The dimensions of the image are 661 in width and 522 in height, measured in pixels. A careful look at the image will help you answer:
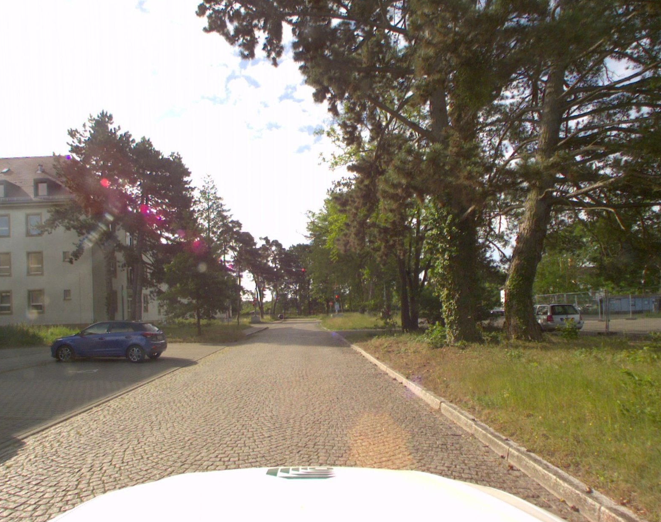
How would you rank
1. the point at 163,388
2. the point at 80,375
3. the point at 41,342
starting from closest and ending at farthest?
the point at 163,388 → the point at 80,375 → the point at 41,342

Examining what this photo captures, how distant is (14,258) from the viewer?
3502 cm

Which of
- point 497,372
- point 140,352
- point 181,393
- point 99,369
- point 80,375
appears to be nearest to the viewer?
point 497,372

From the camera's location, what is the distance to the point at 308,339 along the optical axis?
23.7m

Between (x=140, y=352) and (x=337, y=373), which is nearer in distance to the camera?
(x=337, y=373)

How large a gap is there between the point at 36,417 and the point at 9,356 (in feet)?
39.8

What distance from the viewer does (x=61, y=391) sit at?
27.8ft

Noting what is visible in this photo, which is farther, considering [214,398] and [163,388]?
[163,388]

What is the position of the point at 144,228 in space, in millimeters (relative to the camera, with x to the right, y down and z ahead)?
(-15946, -2730, 34423)

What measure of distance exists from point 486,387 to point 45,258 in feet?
132

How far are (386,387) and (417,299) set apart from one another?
11614mm

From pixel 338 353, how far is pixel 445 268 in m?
5.12

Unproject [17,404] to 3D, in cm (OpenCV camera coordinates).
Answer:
(-605, 271, 718)

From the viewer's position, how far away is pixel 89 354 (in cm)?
1346

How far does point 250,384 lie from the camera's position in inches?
334

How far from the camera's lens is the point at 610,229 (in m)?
15.6

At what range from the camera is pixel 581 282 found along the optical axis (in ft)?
162

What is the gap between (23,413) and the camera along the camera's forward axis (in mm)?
6458

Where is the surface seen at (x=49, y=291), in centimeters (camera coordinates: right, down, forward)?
(-2531, 265, 3487)

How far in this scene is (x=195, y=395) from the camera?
296 inches

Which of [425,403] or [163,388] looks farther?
[163,388]

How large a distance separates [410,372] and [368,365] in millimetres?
2871

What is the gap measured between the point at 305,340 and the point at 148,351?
999cm
